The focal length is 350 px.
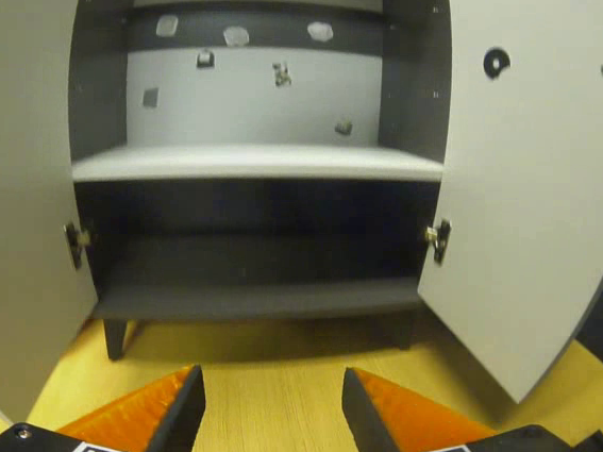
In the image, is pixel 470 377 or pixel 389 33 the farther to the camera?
pixel 389 33

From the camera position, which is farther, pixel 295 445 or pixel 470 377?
pixel 470 377

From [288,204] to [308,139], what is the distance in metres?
0.15

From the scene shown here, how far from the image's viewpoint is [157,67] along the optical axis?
528mm

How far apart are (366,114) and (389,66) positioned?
0.396 ft

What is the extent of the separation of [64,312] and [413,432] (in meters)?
0.33

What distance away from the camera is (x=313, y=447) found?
0.30 metres

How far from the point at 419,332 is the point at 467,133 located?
1.160 ft

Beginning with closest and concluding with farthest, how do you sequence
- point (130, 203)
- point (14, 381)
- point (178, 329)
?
point (14, 381), point (178, 329), point (130, 203)

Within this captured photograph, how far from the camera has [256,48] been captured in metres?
0.55

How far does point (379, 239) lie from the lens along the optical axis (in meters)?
0.59

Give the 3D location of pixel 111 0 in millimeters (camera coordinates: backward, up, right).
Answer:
(-354, 406, -289)

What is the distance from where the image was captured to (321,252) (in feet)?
1.75

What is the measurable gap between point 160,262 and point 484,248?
42.4cm

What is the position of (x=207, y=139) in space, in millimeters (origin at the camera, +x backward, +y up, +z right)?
(-600, 184, -173)

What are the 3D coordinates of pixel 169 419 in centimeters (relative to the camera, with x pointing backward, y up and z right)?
(-9.1, -7.5, -4.4)

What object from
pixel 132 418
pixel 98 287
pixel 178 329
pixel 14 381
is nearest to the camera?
pixel 132 418

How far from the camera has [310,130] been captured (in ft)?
2.05

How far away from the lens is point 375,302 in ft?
1.34

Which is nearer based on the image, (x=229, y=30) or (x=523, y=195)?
(x=523, y=195)

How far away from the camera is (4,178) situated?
0.19m

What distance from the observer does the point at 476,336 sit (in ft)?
1.02

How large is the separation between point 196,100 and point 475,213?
1.676 feet
